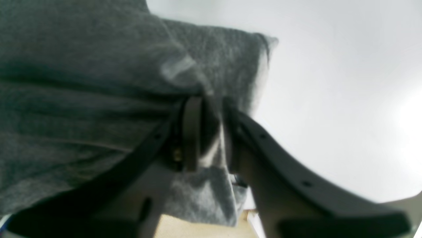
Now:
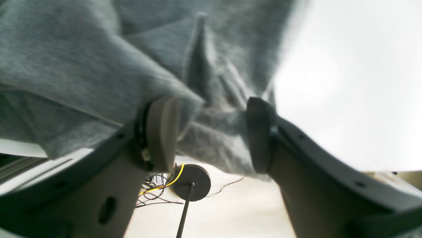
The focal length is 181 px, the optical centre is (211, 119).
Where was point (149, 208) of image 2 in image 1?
hidden
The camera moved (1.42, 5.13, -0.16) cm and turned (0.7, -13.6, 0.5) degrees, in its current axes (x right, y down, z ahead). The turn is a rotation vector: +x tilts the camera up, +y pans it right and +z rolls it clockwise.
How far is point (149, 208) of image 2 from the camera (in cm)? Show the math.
In image 1: hidden, so can't triangulate
Depth by eye ≈ 112.2 cm
